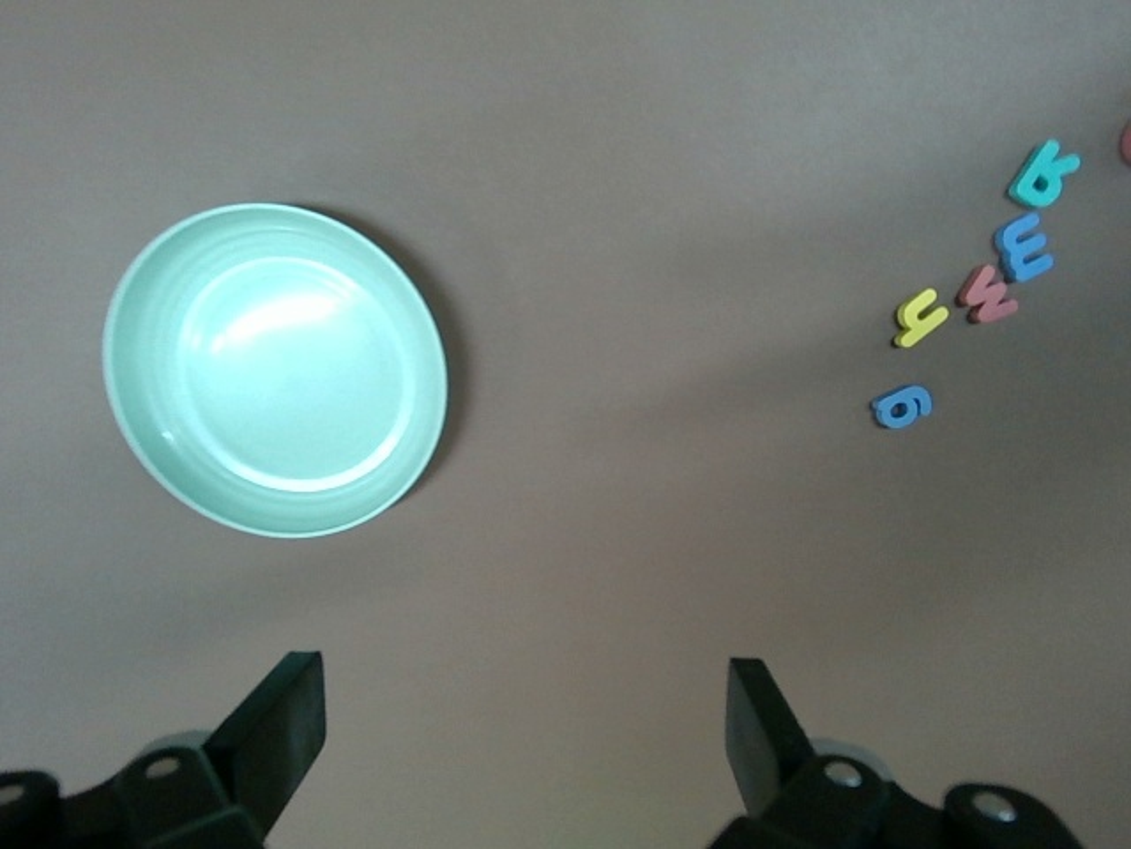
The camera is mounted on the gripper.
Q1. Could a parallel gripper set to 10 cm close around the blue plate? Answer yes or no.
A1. no

